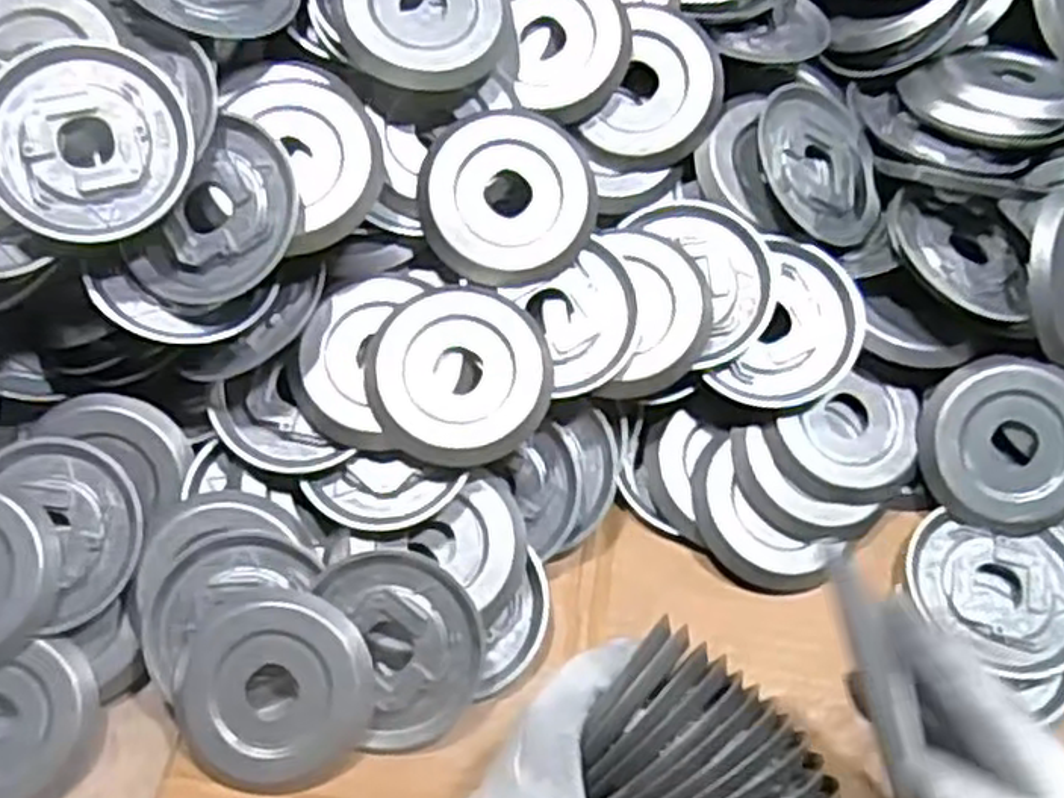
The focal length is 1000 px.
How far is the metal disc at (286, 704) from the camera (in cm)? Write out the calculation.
Edge pixels: (276, 592), (276, 793)
Physical span: about 8.6 cm
Span in pixels = 793 - 592 = 201 px
Depth = focal length * physical span / span in pixels = 1000 * 8.6 / 201 = 42.8 cm
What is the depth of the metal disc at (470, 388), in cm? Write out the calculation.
Edge pixels: (365, 376), (553, 376)
Physical span: about 8.6 cm
Span in pixels = 553 - 365 = 188 px
Depth = focal length * physical span / span in pixels = 1000 * 8.6 / 188 = 45.7 cm
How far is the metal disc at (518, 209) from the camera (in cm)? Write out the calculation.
Edge pixels: (418, 198), (597, 198)
Physical span: about 8.5 cm
Span in pixels = 597 - 418 = 179 px
Depth = focal length * physical span / span in pixels = 1000 * 8.5 / 179 = 47.5 cm
